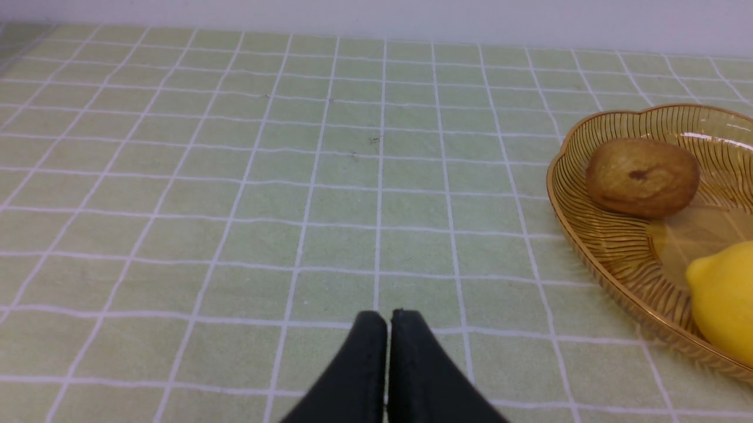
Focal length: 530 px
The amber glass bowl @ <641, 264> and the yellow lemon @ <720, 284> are 6.6 cm apart.
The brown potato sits 33.3 cm from the camera.
